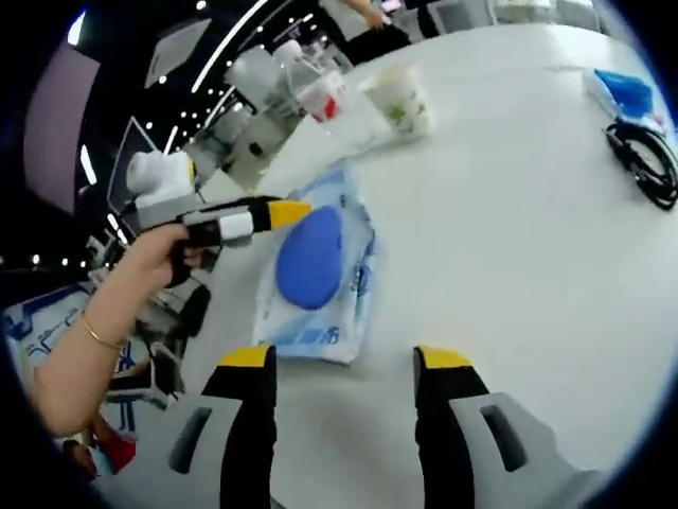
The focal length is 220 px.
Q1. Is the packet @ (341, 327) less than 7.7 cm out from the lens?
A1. No.

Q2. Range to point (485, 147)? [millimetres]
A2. Approximately 158 mm.

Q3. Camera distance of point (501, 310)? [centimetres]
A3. Approximately 9.9 cm.

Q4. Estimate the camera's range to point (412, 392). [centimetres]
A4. Approximately 10.5 cm.

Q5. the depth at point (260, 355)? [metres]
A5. Approximately 0.093 m.

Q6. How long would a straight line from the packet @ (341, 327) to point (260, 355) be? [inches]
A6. Approximately 2.2 in.

